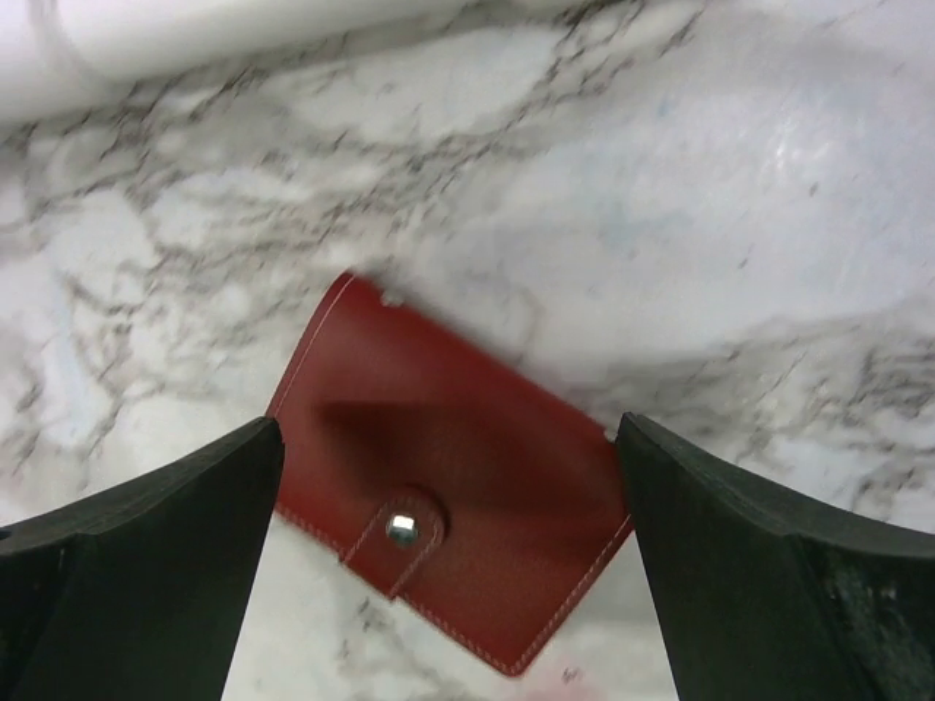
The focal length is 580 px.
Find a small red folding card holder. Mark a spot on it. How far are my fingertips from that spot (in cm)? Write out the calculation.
Where the fingertips would meet: at (447, 429), depth ≈ 14.9 cm
Small red folding card holder: at (453, 482), depth ≈ 15.6 cm
Forward = object depth − fingertip depth = 15.6 − 14.9 = 0.7 cm
Right of the fingertips ≈ 0.1 cm
Down from the fingertips ≈ 1.5 cm
Distance = √(forward² + right² + down²) = √(0.7² + 0.1² + 1.5²) = 1.7 cm
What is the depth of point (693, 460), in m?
0.106
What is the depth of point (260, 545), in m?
0.132
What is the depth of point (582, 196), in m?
0.155
